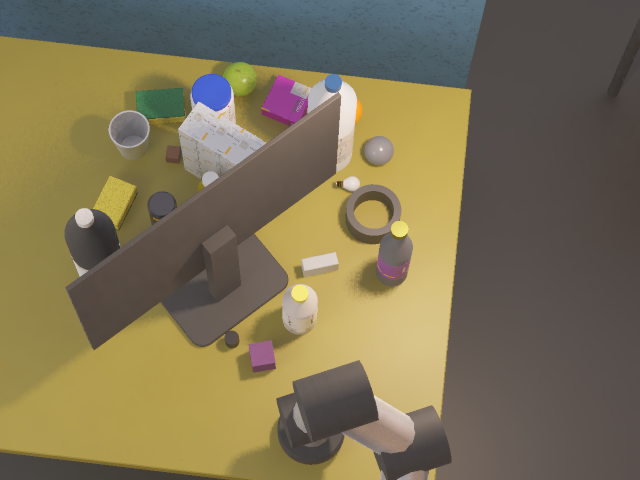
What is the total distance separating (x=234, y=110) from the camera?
294.3cm

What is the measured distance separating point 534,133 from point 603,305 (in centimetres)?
46.2

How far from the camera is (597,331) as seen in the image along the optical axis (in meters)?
3.618

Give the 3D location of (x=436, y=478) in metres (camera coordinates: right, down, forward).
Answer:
(0.263, 0.538, 3.494)

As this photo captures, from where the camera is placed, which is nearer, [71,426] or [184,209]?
[184,209]

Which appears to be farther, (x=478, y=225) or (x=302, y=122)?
(x=478, y=225)

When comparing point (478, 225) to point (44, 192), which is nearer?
point (44, 192)

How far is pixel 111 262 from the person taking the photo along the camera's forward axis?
7.944 ft

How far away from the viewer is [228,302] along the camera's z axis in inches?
113.39

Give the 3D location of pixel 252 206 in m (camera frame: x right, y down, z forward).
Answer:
(-0.116, -0.058, 2.662)

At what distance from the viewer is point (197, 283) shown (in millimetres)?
2892

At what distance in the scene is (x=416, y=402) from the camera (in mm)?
2831

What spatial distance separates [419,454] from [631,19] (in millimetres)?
1933

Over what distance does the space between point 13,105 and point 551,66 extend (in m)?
1.447

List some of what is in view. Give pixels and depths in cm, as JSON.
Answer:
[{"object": "sponge", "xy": [161, 105], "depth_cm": 299.3}, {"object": "block", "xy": [319, 264], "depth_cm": 287.9}]

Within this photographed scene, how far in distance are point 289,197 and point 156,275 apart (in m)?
0.298

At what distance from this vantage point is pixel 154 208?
110.58 inches

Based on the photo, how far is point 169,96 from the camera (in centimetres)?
300.0
